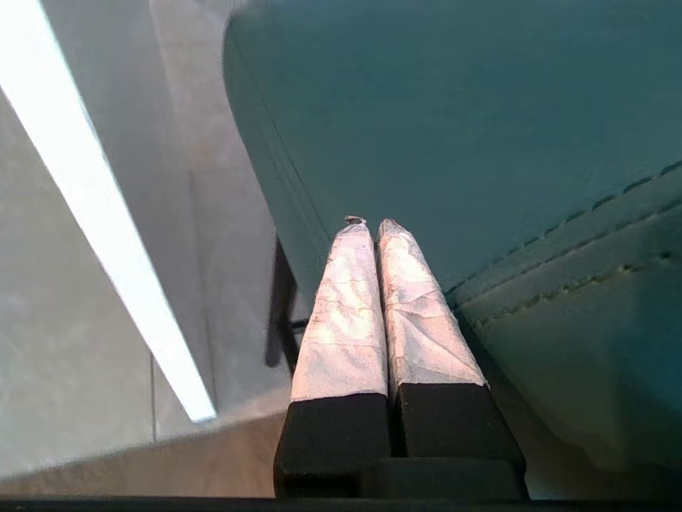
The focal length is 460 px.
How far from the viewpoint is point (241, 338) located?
86.2 centimetres

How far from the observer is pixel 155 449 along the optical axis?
2.390 ft

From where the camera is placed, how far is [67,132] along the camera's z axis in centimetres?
30.3

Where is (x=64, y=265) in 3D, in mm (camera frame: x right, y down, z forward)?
(-573, 20, 937)

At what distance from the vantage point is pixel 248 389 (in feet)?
2.635

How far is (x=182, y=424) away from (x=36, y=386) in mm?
268

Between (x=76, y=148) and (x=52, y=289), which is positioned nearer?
(x=76, y=148)

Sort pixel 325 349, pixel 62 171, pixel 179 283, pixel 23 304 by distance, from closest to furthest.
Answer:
pixel 325 349 < pixel 62 171 < pixel 179 283 < pixel 23 304

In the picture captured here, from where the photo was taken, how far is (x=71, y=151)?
1.030ft

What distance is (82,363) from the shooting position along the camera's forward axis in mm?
810

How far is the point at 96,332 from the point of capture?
0.850m

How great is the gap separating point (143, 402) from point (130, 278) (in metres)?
0.422

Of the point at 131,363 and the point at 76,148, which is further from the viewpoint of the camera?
the point at 131,363

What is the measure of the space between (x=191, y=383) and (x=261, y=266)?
1.150 ft

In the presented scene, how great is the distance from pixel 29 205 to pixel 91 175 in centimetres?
87.3

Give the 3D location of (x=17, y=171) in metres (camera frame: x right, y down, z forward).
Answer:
(-0.784, -0.204, 1.094)

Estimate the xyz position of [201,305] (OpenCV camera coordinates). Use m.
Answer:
(-0.260, 0.093, 0.854)

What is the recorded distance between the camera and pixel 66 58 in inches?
10.83

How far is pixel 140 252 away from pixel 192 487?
446 millimetres

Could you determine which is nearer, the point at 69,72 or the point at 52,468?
the point at 69,72

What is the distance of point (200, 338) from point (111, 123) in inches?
18.09

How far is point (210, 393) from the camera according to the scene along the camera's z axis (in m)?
0.740

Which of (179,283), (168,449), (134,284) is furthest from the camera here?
(168,449)
